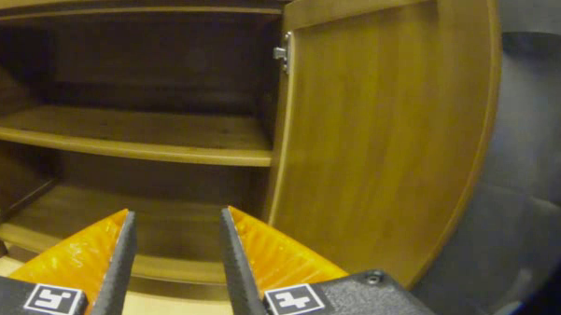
> From the camera's viewpoint, is the point at (x=387, y=95) closer in than the point at (x=83, y=267)? Write 1 for yes and 0 for no.
0
> Depth check: which is nearer the camera, the point at (x=362, y=247) or the point at (x=80, y=264)?
the point at (x=80, y=264)
> Depth check: which is nearer the camera, the point at (x=0, y=211) or the point at (x=70, y=186)?
the point at (x=0, y=211)
